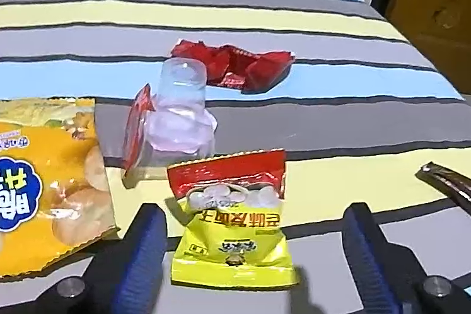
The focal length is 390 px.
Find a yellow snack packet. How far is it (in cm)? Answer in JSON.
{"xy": [232, 224], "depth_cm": 15.3}
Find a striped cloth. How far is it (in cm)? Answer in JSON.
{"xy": [23, 22], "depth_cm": 28.7}
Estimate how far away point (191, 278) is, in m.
0.147
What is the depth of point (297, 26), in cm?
36.5
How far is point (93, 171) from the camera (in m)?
0.167
